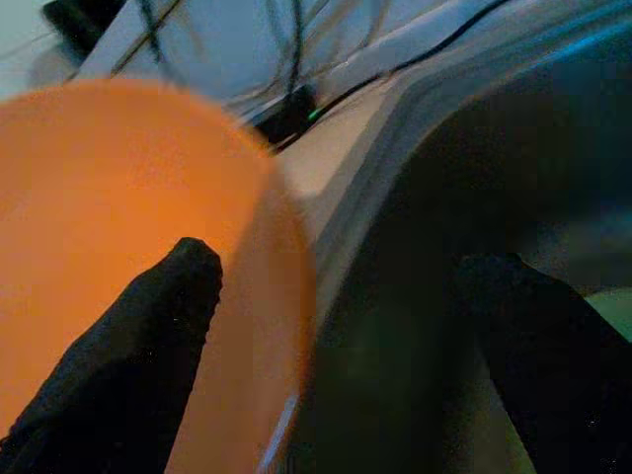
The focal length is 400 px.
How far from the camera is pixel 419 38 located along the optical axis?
0.379 m

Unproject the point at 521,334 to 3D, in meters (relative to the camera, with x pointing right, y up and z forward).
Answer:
(0.039, -0.020, 0.073)

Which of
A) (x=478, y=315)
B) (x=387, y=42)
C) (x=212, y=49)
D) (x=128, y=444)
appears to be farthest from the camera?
(x=212, y=49)

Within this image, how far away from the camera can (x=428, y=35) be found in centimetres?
37.4

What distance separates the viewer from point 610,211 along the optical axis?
0.971ft

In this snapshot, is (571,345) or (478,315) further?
(478,315)

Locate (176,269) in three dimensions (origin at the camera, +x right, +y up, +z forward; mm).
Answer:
(-29, -9, 85)

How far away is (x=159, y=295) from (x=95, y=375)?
2.0cm

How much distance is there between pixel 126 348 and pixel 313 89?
44.4cm

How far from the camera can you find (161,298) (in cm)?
7.4

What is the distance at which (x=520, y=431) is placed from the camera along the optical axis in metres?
0.075

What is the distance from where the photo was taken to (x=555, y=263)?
0.315 metres

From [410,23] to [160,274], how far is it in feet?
1.263

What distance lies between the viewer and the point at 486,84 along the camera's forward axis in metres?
0.288

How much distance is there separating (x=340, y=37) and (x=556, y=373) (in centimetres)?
41.8

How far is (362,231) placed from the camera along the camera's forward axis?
0.254 meters

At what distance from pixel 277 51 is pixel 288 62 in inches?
0.65

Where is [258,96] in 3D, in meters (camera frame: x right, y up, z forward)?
(-0.069, 0.173, 0.510)

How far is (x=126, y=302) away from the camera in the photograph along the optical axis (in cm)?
7.3

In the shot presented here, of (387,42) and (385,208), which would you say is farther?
(387,42)

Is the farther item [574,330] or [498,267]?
[498,267]

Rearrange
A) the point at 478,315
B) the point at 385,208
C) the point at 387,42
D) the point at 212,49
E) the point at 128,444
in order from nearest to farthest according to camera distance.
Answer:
the point at 128,444 < the point at 478,315 < the point at 385,208 < the point at 387,42 < the point at 212,49

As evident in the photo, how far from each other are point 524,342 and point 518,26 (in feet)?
1.074
